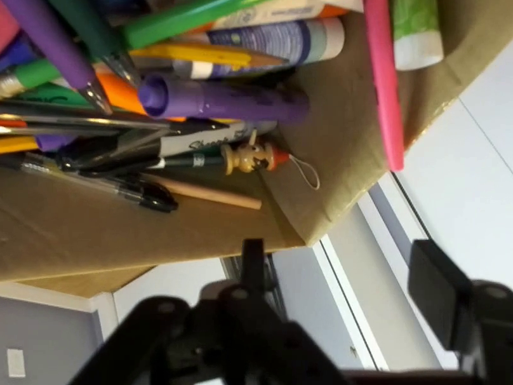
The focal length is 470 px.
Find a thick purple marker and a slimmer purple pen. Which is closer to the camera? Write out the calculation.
Thick purple marker: at (226, 100), depth ≈ 22.3 cm
Slimmer purple pen: at (45, 39), depth ≈ 15.8 cm
Comparison: 15.8 < 22.3
Closer to the camera: slimmer purple pen
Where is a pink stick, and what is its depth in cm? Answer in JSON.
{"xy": [384, 80], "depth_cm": 18.8}
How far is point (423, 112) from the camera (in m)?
0.20
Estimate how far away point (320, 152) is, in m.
0.27
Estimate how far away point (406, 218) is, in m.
2.14
